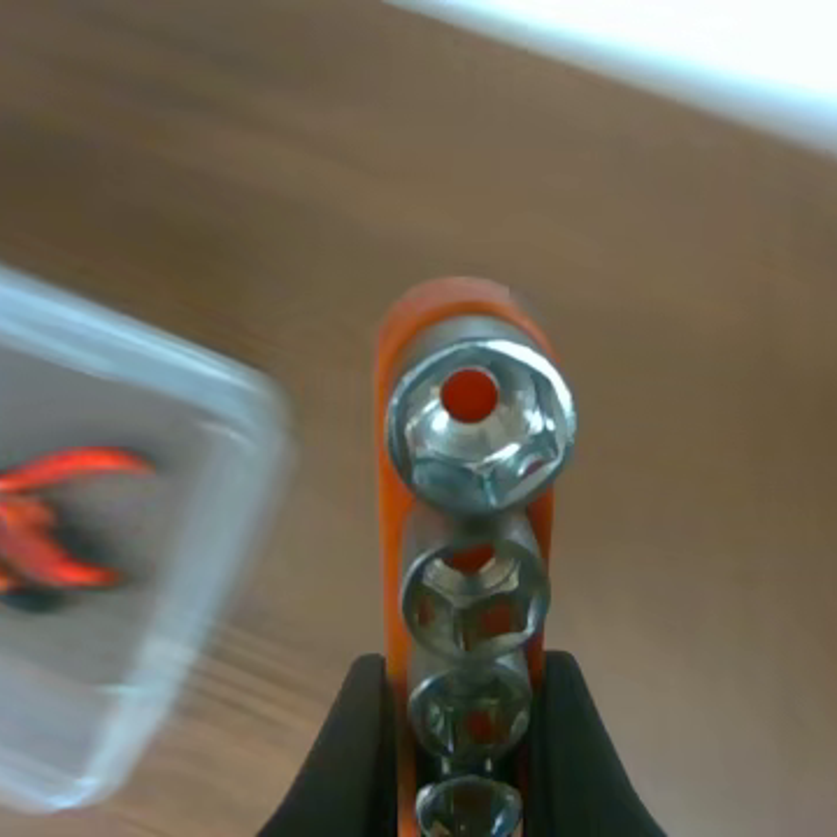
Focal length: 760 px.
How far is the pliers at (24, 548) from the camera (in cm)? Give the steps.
Real span ≈ 7.4 cm
Endpoints: (16, 470), (31, 609)
Span in the image = √((31 - 16)² + (609 - 470)²) = 140 px
Distance = focal length × real span / span in the image = 760 × 7.4 / 140 = 40.2 cm
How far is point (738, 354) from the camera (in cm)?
42.7
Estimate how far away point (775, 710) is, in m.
0.387
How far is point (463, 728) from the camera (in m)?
0.070
